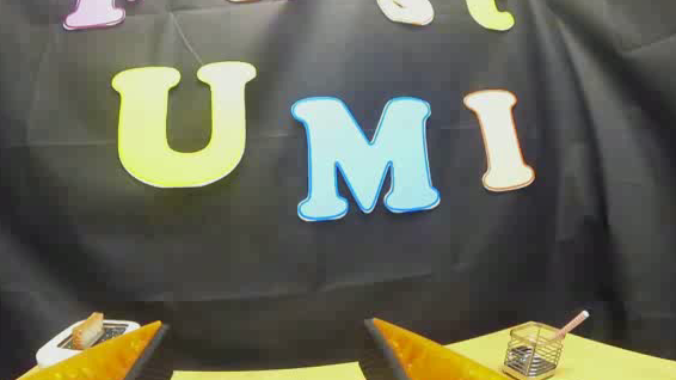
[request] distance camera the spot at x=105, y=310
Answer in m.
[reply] 0.66 m
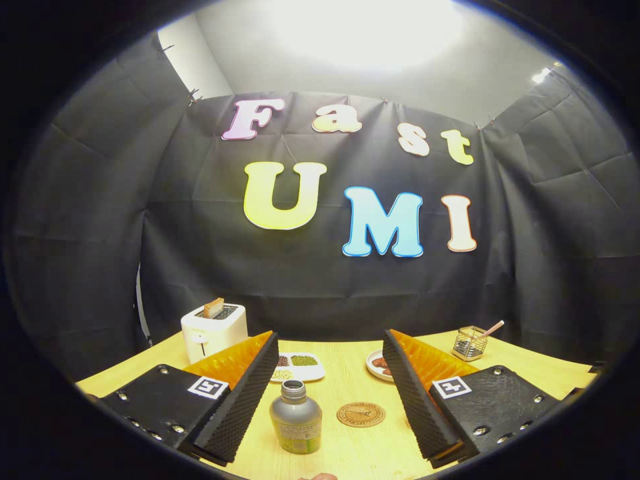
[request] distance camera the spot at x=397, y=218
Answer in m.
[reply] 0.78 m
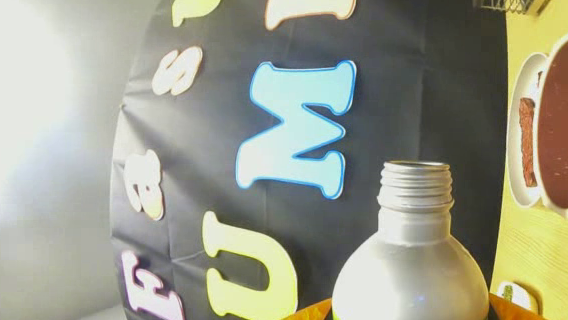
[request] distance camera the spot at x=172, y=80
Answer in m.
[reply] 0.95 m
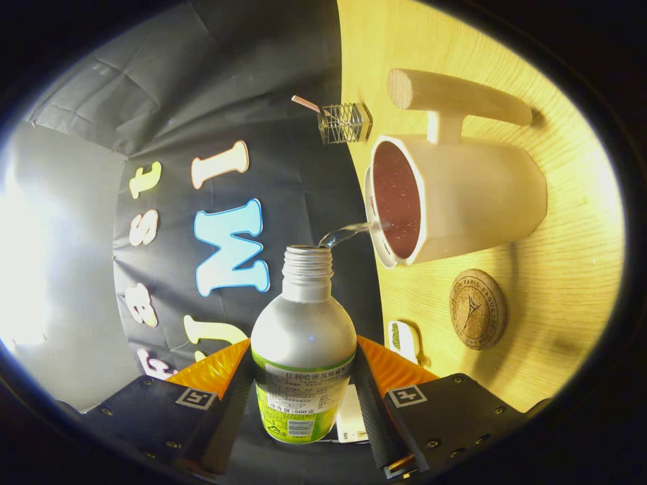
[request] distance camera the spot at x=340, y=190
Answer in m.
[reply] 0.67 m
